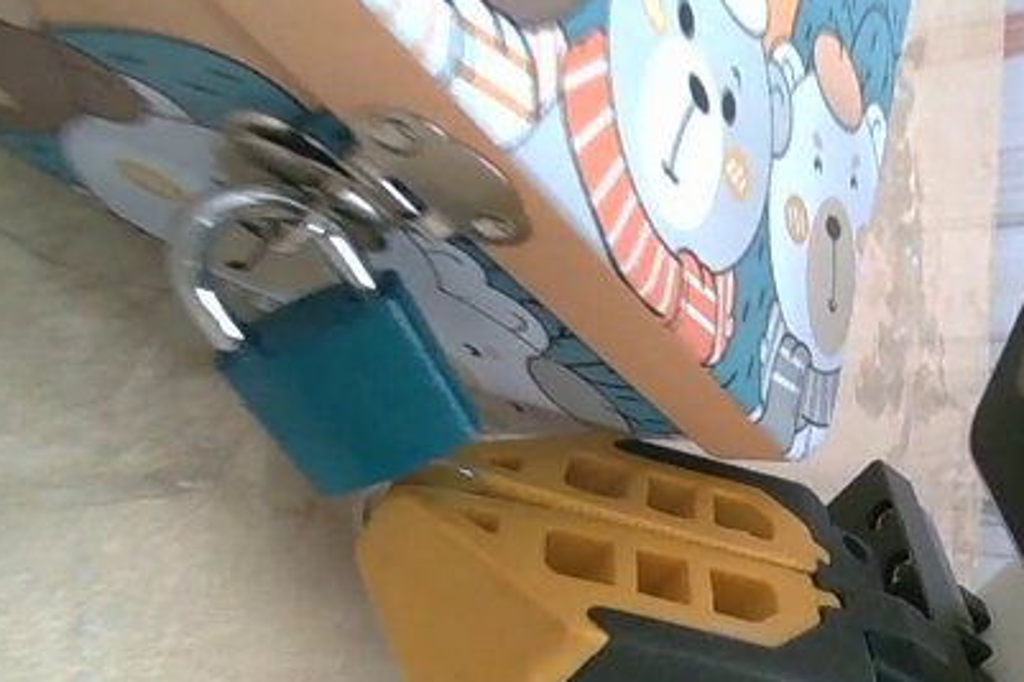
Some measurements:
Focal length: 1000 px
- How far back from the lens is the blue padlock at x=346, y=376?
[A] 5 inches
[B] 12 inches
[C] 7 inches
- A
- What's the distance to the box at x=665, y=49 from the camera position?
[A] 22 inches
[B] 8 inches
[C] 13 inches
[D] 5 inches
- D
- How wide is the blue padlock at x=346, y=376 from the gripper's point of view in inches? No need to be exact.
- 1 inch
